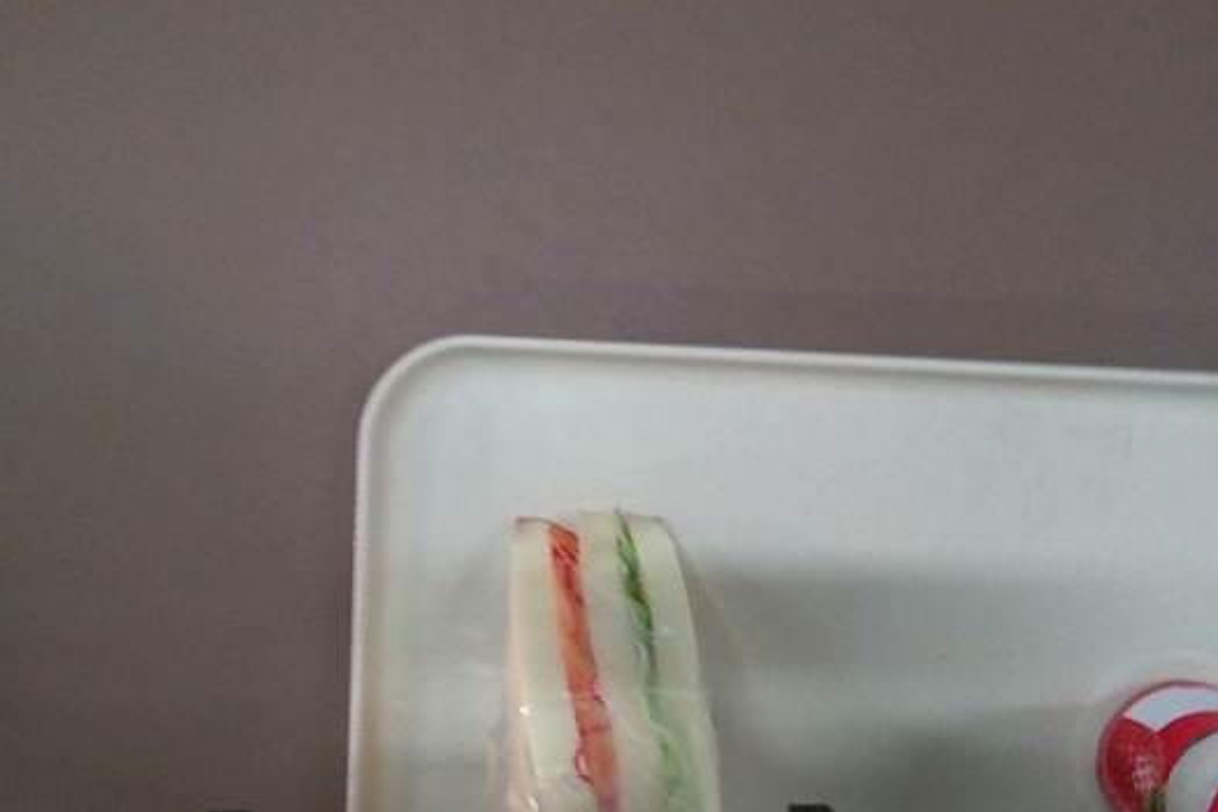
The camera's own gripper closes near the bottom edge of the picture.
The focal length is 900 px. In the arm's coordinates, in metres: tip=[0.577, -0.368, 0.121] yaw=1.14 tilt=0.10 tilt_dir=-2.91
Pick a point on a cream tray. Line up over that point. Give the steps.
Cream tray: pixel (947, 504)
Where the gripper would land: (543, 692)
Gap right in the image ≈ 0.117 m
Gap up in the image ≈ 0.037 m
Image right, in the arm's axes = (cos(yaw), sin(yaw)) = (cos(1.14), sin(1.14)) = (0.418, 0.909)
Image up, in the arm's axes = (-sin(yaw), cos(yaw)) = (-0.909, 0.418)
Move = gap right × image right + gap up × image up = 0.117 × (0.418, 0.909) + 0.037 × (-0.909, 0.418) = (0.015, 0.122) m
New position = tip + move = (0.577, -0.368) + (0.015, 0.122) = (0.592, -0.246) m
Length of the move = √(0.015² + 0.122²) = 0.123 m
Lined up already (within 0.02 m)? 0.123 ≥ 0.02, so no
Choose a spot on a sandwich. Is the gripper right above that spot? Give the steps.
Sandwich: pixel (613, 783)
Where the gripper would land: (543, 692)
Gap right in the image ≈ 0.017 m
Gap up in the image ≈ -0.015 m
Image right, in the arm's axes = (cos(yaw), sin(yaw)) = (cos(1.14), sin(1.14)) = (0.418, 0.909)
Image up, in the arm's axes = (-sin(yaw), cos(yaw)) = (-0.909, 0.418)
Move = gap right × image right + gap up × image up = 0.017 × (0.418, 0.909) + (-0.015) × (-0.909, 0.418) = (0.021, 0.009) m
New position = tip + move = (0.577, -0.368) + (0.021, 0.009) = (0.598, -0.359) m
Length of the move = √(0.021² + 0.009²) = 0.023 m
Lined up (within 0.02 m)? 0.023 ≥ 0.02, so no
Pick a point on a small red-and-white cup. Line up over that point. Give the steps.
Small red-and-white cup: pixel (1202, 769)
Where the gripper would land: (543, 692)
Gap right in the image ≈ 0.170 m
Gap up in the image ≈ -0.028 m
Image right, in the arm's axes = (cos(yaw), sin(yaw)) = (cos(1.14), sin(1.14)) = (0.418, 0.909)
Image up, in the arm's axes = (-sin(yaw), cos(yaw)) = (-0.909, 0.418)
Move = gap right × image right + gap up × image up = 0.170 × (0.418, 0.909) + (-0.028) × (-0.909, 0.418) = (0.097, 0.143) m
New position = tip + move = (0.577, -0.368) + (0.097, 0.143) = (0.674, -0.225) m
Length of the move = √(0.097² + 0.143²) = 0.173 m
Lined up already (within 0.02 m)? 0.173 ≥ 0.02, so no
